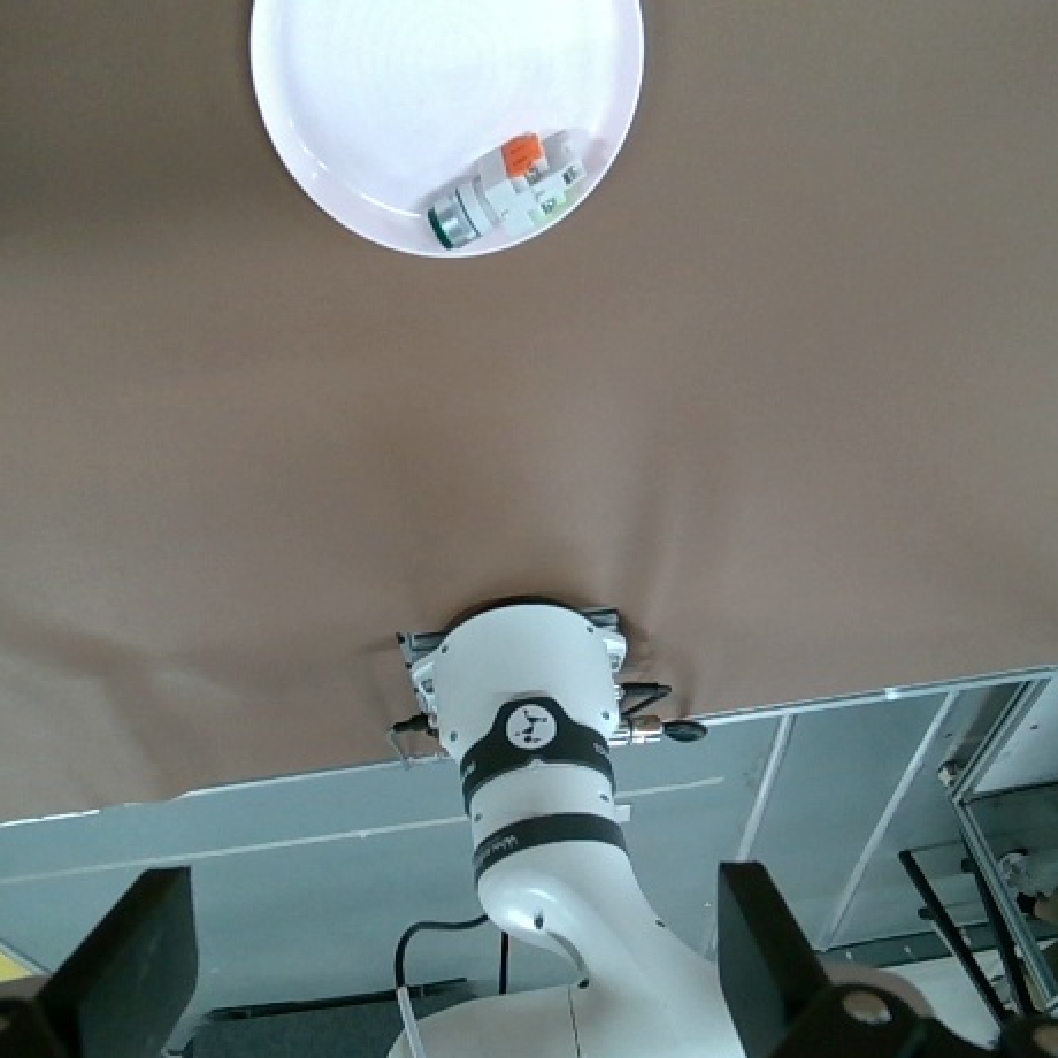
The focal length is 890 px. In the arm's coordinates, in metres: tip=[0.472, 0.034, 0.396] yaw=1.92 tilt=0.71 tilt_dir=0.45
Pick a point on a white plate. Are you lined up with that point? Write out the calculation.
White plate: at (385, 93)
Where the gripper would land if lowered straight down: (411, 85)
Offset right in the picture ≈ -0.013 m
Offset up in the picture ≈ -0.003 m
Picture right, in the arm's axes = (cos(yaw), sin(yaw)) = (cos(1.92), sin(1.92)) = (-0.342, 0.940)
Picture up, in the arm's axes = (-sin(yaw), cos(yaw)) = (-0.940, -0.342)
Move = offset right * picture right + offset up * picture up = -0.013 * (-0.342, 0.940) + (-0.003) * (-0.940, -0.342) = (0.007, -0.011) m
New position = tip + move = (0.472, 0.034) + (0.007, -0.011) = (0.479, 0.023) m
Length of the move = sqrt(0.007^2 + (-0.011)^2) = 0.013 m
Lined up (within 0.02 m)? 0.013 < 0.02, so yes
